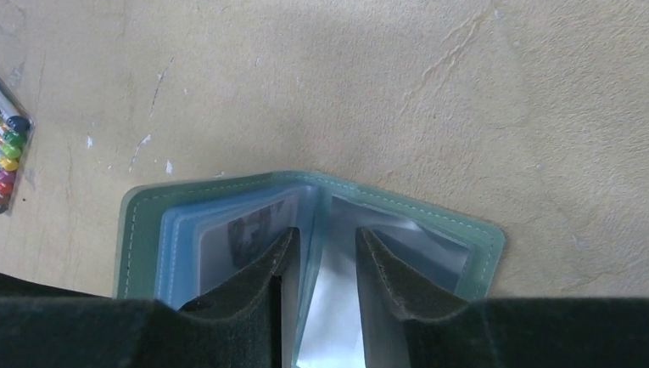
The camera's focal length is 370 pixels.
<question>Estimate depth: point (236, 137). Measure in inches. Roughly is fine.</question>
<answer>Around 7 inches.</answer>
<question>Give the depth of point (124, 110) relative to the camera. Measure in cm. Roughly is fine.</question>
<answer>21 centimetres, roughly.</answer>
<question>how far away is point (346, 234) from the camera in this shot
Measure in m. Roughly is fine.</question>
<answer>About 0.16 metres from the camera.</answer>
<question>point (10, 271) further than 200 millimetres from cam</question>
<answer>yep</answer>
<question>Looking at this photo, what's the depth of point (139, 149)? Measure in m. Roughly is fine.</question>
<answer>About 0.21 metres from the camera.</answer>
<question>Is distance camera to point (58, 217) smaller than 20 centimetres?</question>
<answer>nope</answer>
